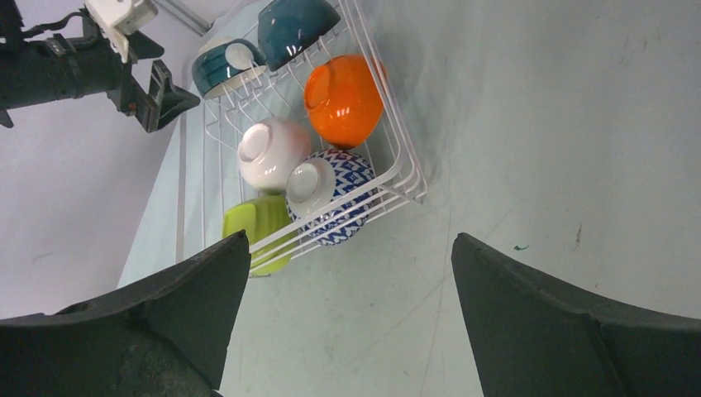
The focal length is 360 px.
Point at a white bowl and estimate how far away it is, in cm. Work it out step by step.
Location: (276, 142)
Edge pixels: (248, 184), (292, 121)
Size in pixels = √((292 - 248)² + (184 - 121)²) = 77 px
True size ≈ 9.9 cm
Depth = focal length · true size / size in pixels = 360 · 9.9 / 77 = 46.3 cm
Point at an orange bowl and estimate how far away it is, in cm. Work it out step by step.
Location: (341, 95)
Edge pixels: (327, 63), (359, 145)
Size in pixels = √((359 - 327)² + (145 - 63)²) = 88 px
True size ≈ 9.7 cm
Depth = focal length · true size / size in pixels = 360 · 9.7 / 88 = 39.7 cm
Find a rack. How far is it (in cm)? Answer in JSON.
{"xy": [215, 123], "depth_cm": 69.6}
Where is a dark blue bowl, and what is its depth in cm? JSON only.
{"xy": [295, 21], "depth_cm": 44.4}
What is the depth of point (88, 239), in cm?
74.4
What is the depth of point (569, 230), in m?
0.300
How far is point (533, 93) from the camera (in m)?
0.355
